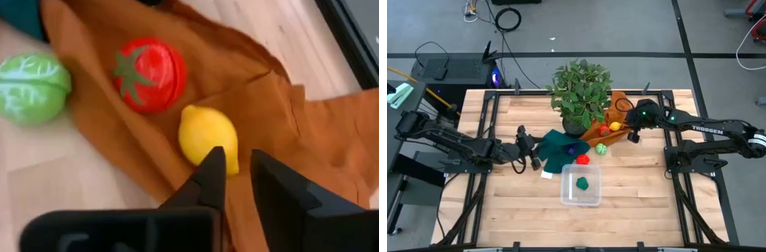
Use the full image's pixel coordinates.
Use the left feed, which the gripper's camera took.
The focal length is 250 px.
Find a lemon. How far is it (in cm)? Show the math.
Position in the image: (207, 133)
Edge pixels: (178, 140), (237, 140)
Size in pixels = 237 - 178 = 59 px
Actual size: about 4.5 cm
Distance from the camera = focal length * actual size / size in pixels = 250 * 4.5 / 59 = 19.1 cm
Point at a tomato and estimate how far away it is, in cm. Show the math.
Position in the image: (150, 74)
Edge pixels: (122, 48), (175, 101)
Size in pixels = sqrt((175 - 122)^2 + (101 - 48)^2) = 75 px
Actual size: about 5.3 cm
Distance from the camera = focal length * actual size / size in pixels = 250 * 5.3 / 75 = 17.7 cm
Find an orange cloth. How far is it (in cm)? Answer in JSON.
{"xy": [328, 130], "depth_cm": 24.1}
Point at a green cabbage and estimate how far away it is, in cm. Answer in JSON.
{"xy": [27, 88], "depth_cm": 16.4}
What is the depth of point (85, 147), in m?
0.198
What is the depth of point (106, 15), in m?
0.213
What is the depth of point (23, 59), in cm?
16.8
